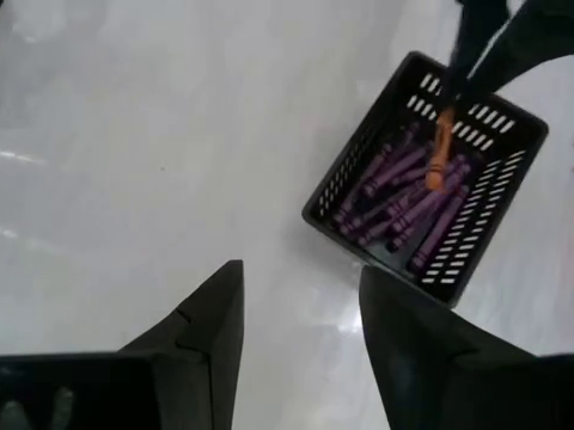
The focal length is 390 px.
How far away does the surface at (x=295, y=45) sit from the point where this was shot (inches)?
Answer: 14.0
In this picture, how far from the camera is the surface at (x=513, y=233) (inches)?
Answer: 12.7
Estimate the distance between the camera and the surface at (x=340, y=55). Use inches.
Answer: 14.0
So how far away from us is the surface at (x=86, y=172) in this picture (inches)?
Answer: 12.4
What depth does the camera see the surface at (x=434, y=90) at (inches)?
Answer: 12.1
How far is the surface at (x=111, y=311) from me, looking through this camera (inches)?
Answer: 11.3
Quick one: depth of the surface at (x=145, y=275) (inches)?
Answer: 11.6
